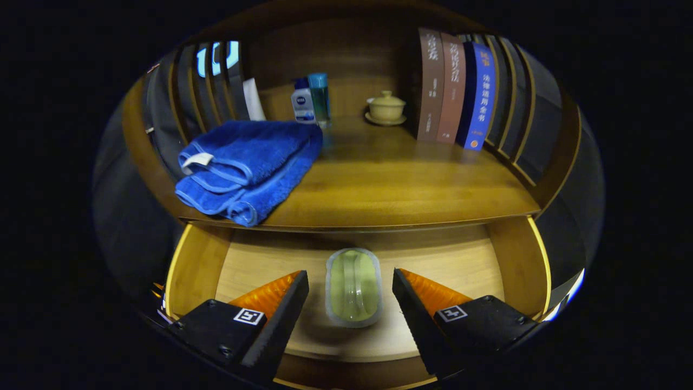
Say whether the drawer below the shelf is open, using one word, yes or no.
Yes
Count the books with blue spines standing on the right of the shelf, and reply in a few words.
One book
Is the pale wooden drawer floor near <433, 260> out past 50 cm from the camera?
no
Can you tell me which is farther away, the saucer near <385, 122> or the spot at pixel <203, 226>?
the saucer near <385, 122>
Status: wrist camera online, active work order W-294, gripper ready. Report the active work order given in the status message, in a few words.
W-294
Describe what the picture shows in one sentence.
A gripper with two orange-and-black fingers reaches toward a pale green oval container in an open wooden drawer, beneath a shelf holding a blue towel, bottles, a lidded cup-like vessel on a saucer and some books.
